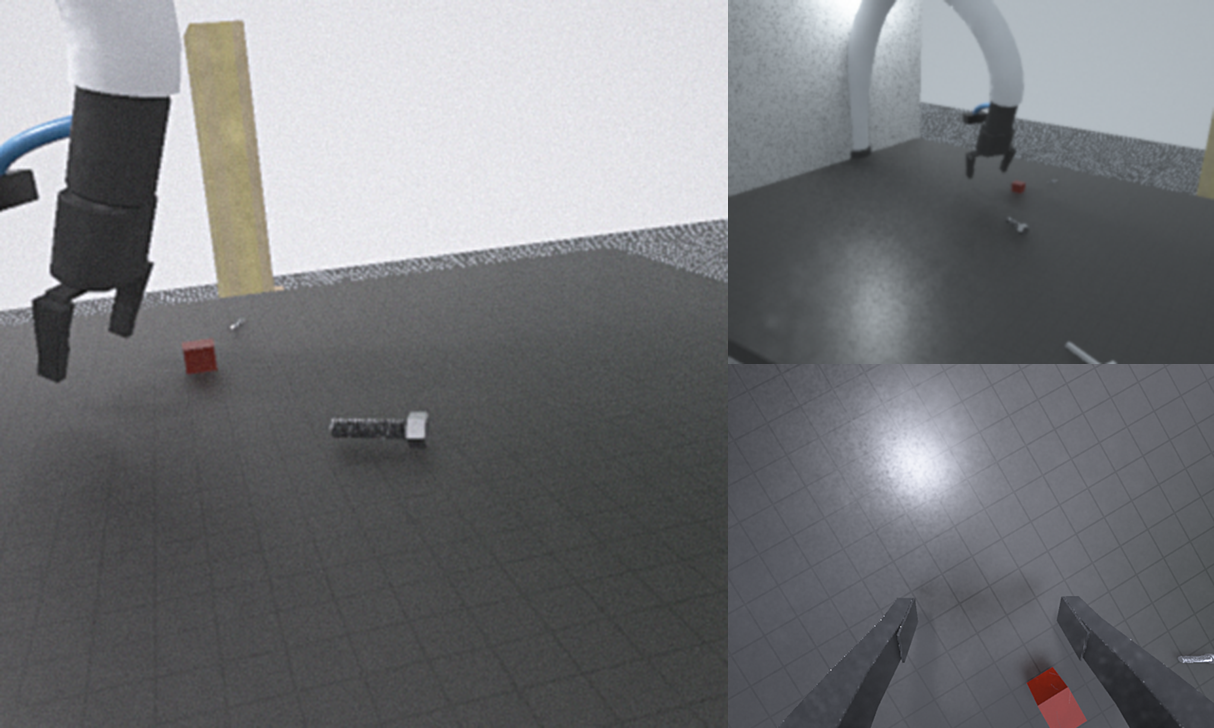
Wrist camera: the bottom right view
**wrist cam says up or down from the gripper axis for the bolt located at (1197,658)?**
down

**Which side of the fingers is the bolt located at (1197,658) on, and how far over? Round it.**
right by 6 inches

